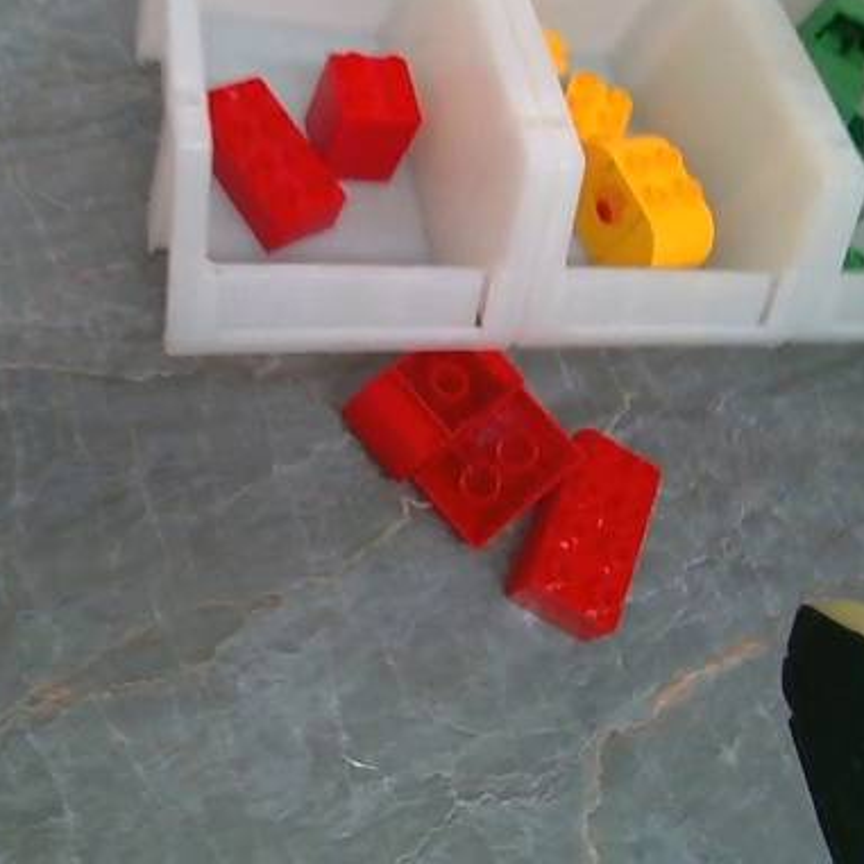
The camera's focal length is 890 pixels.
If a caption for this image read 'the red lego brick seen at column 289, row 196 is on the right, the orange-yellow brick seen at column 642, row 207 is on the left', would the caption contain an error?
yes
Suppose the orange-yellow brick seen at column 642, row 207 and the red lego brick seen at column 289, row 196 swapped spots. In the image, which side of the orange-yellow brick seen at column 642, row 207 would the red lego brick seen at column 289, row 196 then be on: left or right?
right
